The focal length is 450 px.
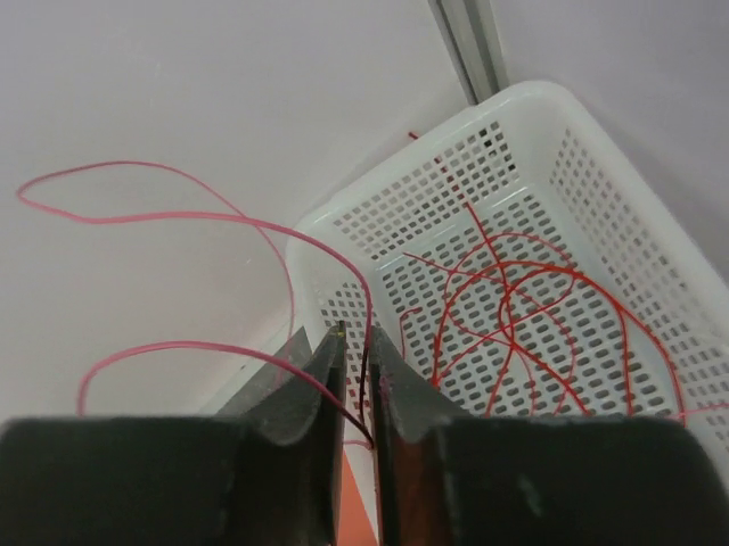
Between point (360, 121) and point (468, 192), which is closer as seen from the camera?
point (360, 121)

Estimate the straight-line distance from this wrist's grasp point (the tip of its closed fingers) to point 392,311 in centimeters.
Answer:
30.1

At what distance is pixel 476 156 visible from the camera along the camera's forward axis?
0.382 meters

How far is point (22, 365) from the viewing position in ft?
1.111

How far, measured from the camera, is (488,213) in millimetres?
429

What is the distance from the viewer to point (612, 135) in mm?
318

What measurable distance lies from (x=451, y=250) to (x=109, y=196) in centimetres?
29.4

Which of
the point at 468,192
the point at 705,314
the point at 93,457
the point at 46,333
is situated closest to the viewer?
the point at 93,457

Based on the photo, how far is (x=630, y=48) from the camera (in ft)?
0.767

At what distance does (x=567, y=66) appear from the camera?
29.7 cm

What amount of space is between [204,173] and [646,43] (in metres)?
0.274

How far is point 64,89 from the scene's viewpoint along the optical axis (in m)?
0.226

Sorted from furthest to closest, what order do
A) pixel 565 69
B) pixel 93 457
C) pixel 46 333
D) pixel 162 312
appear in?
pixel 162 312, pixel 46 333, pixel 565 69, pixel 93 457

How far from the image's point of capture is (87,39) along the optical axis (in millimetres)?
217

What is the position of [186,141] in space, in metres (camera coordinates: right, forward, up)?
(-0.114, 0.287, 0.086)

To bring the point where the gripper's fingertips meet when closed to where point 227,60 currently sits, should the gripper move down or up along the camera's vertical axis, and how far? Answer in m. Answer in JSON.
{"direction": "up", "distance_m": 0.149}

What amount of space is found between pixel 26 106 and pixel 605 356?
42.0 centimetres

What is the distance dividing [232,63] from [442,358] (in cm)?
29.7

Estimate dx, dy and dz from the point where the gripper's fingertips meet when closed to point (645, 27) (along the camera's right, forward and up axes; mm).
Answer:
(140, 66, 141)

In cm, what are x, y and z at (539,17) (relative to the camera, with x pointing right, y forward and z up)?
(11.1, 27.7, 16.1)

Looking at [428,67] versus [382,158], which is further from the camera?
[382,158]

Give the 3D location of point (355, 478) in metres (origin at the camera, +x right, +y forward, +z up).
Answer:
(-0.005, 0.325, -0.150)

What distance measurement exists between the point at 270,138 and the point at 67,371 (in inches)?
10.27

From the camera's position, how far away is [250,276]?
16.80 inches

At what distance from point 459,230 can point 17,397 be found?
1.349 feet

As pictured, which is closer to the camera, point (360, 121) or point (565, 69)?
point (565, 69)

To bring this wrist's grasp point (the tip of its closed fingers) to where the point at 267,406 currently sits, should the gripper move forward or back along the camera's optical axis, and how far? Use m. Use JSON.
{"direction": "back", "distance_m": 0.066}
